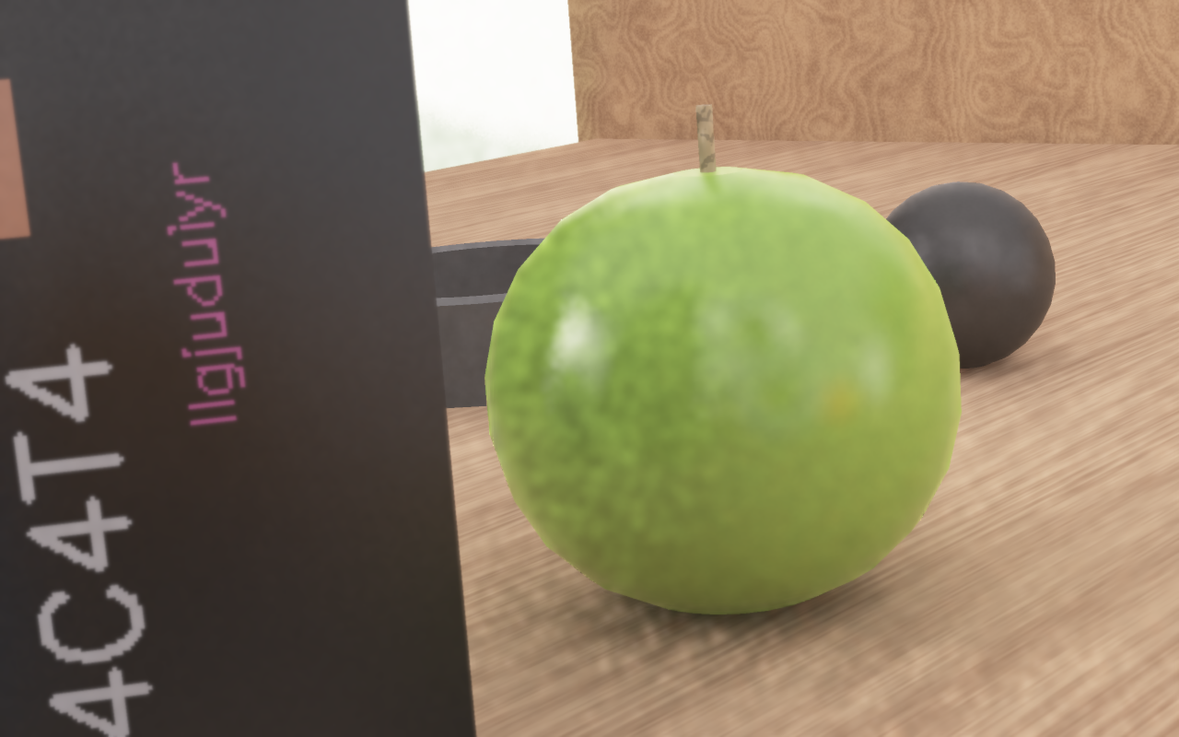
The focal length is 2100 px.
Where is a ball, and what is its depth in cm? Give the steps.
Position in the image: (982, 264)
Edges: (944, 183), (1024, 344)
Size in pixels = sqrt((1024 - 944)**2 + (344 - 183)**2) = 180 px
Real size ~ 4.0 cm
Depth = focal length * real size / size in pixels = 2100 * 4.0 / 180 = 46.7 cm
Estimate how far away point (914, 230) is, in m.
0.468
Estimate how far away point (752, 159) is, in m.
0.922
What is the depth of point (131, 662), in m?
0.168
